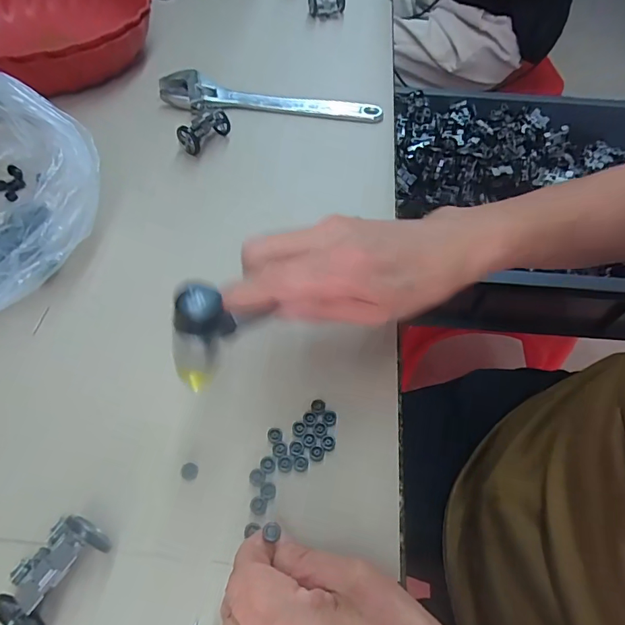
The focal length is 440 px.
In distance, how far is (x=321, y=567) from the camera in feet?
0.69

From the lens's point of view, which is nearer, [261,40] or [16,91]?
[16,91]

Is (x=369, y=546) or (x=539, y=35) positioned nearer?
(x=369, y=546)

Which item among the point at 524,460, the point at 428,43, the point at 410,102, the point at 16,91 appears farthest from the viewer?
the point at 428,43

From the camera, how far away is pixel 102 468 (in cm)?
26.6

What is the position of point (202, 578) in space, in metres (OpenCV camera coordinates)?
(-0.058, 0.141, 0.232)

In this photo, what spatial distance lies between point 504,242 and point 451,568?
0.23 metres

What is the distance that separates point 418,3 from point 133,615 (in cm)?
115.0

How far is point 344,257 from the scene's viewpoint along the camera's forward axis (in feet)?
0.73

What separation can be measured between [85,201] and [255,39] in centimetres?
45.3

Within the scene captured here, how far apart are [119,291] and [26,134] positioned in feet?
0.47

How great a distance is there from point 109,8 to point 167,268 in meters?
0.41

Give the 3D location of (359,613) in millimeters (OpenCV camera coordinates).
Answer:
(19, 121, 175)

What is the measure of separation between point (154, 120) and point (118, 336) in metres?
0.28

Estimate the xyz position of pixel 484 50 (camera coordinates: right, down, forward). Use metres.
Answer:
(0.342, -0.521, 0.858)

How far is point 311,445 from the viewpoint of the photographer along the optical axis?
268 mm

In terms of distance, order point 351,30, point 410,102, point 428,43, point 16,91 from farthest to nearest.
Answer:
point 428,43
point 410,102
point 351,30
point 16,91

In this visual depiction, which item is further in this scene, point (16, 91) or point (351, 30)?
point (351, 30)

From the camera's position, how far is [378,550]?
241 mm

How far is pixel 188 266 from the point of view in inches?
15.53

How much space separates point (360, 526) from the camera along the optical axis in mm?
249

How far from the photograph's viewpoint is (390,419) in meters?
0.28

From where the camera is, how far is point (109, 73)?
47.2 centimetres
